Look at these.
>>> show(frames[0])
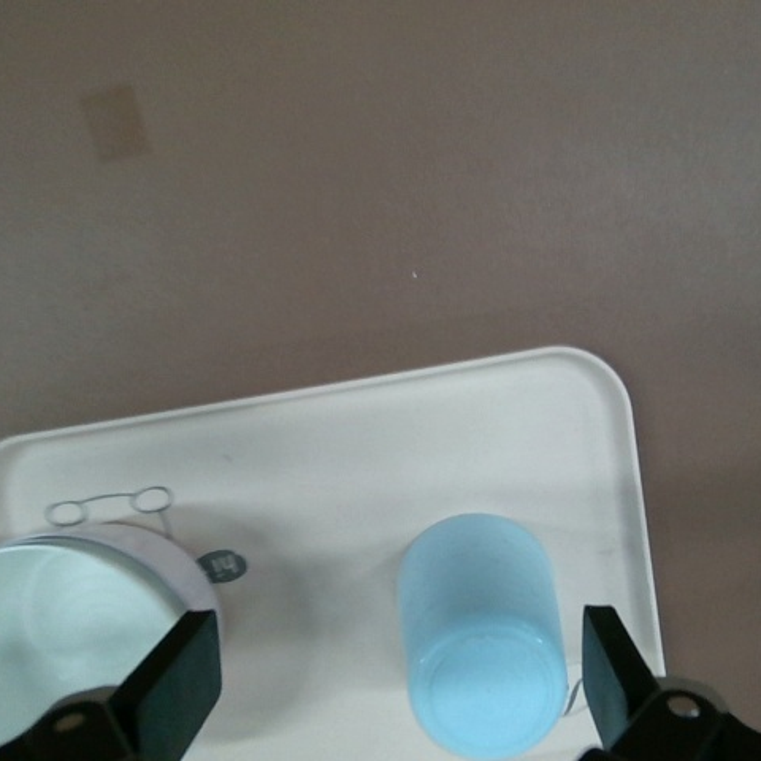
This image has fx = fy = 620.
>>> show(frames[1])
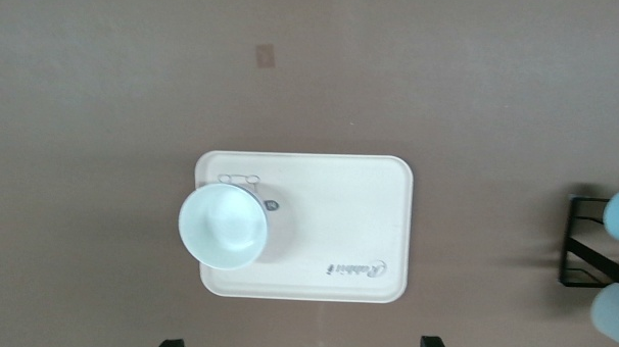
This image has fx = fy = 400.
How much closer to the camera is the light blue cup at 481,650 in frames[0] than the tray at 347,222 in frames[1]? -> 0.37 m
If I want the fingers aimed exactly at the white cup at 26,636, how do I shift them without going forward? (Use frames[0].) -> Left by 0.18 m / down by 0.06 m
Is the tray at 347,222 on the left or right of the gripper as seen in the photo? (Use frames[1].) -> Right
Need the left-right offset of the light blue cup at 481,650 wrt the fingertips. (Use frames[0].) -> Right by 0.02 m
